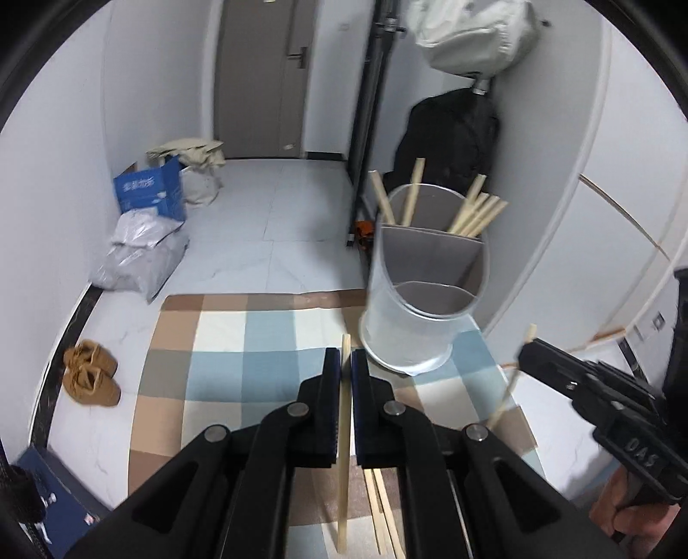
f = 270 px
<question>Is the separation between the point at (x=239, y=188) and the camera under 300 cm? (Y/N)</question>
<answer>Y</answer>
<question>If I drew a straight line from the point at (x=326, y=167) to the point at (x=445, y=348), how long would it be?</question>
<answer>Around 214 cm, point to point.</answer>
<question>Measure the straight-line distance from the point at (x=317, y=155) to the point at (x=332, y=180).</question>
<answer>About 59 cm.</answer>
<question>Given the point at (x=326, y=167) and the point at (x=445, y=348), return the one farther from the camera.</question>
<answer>The point at (x=326, y=167) is deeper.</answer>
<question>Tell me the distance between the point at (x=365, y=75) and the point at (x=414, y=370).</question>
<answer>It comes to 214 cm.</answer>
